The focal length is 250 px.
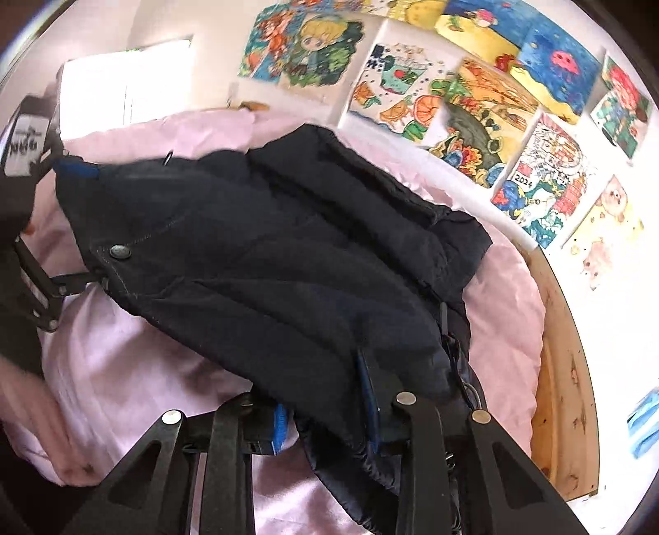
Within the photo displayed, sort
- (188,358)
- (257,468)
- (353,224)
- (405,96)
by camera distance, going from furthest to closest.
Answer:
(405,96) → (353,224) → (188,358) → (257,468)

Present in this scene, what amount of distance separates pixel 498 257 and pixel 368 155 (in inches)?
16.56

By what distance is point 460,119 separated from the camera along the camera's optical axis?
21.48 inches

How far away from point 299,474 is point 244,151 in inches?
20.72

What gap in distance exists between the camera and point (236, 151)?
39.8cm

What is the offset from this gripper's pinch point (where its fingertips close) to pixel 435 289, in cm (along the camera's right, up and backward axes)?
(15.8, 3.2, -21.2)

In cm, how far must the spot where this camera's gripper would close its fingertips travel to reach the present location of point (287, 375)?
3.8

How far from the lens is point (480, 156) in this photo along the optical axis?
22.85 inches

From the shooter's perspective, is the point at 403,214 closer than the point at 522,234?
Yes

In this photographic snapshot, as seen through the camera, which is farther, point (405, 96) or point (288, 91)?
point (288, 91)

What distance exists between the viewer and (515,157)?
51.8 centimetres

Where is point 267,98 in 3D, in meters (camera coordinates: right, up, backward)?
(-0.229, 0.737, -0.766)

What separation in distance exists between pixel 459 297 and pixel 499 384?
14.7 cm

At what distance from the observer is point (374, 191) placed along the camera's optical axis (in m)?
0.408

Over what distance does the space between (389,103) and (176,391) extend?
846 millimetres

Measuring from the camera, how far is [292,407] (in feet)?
0.292

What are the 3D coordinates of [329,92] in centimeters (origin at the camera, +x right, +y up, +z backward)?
(1.4, 65.7, -66.9)

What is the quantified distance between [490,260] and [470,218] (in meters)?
0.100

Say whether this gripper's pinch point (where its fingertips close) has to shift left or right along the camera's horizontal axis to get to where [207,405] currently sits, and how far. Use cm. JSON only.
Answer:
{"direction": "left", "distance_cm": 7.6}

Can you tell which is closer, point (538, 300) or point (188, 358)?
point (188, 358)

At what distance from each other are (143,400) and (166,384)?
21 mm

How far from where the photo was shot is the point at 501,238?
539 millimetres

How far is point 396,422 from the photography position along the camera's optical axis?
6.8 centimetres

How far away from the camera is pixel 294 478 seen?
0.401ft

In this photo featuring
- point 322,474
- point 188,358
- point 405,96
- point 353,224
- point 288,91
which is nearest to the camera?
point 322,474

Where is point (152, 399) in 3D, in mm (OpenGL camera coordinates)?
(-113, -74, -123)

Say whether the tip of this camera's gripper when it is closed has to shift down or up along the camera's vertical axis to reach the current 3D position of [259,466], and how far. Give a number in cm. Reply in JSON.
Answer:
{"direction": "down", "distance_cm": 7.6}
